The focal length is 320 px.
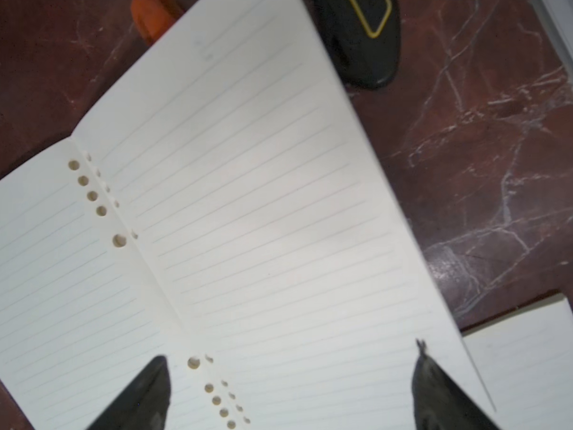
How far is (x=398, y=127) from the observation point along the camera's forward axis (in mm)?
162

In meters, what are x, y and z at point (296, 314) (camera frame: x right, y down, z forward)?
(0.005, 0.048, 0.173)

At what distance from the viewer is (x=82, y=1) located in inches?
6.41

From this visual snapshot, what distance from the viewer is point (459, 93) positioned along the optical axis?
0.504ft

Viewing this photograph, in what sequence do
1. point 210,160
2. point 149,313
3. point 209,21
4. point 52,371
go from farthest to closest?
point 52,371
point 149,313
point 210,160
point 209,21

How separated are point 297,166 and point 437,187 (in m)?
0.082

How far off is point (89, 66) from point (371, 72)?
0.153 metres

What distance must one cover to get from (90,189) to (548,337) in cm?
27.2

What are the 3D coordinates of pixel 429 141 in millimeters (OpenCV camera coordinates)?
(74, -36, 162)

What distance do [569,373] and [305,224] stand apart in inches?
6.89

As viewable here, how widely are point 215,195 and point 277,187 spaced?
0.033 m

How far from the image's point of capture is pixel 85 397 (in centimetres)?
23.7

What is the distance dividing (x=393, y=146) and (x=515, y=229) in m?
0.078

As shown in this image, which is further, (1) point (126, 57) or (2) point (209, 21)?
(1) point (126, 57)

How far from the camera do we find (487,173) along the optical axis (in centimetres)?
16.3

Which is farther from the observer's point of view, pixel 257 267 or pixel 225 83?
pixel 257 267

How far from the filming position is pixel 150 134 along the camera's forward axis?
0.155m

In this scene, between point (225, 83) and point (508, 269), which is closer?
point (225, 83)

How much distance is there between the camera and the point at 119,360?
0.225 meters

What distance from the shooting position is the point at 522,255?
173 mm

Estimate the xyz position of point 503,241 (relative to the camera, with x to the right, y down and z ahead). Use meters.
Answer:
(0.117, 0.013, 0.172)

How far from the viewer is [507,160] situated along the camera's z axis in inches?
6.29

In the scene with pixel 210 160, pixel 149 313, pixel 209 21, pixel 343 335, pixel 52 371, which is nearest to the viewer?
pixel 209 21
